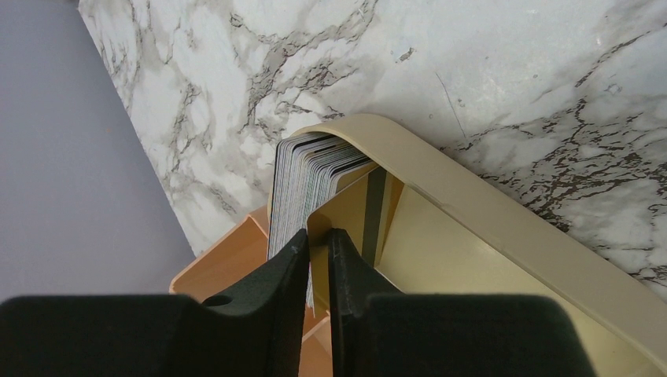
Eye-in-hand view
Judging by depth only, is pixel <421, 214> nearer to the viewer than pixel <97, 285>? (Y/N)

Y

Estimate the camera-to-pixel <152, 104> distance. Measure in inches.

13.7 inches

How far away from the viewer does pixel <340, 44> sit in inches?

7.1 inches

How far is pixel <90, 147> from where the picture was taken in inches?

15.8 inches

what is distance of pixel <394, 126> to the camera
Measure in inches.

6.5 inches

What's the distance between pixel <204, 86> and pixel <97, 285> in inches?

10.8 inches

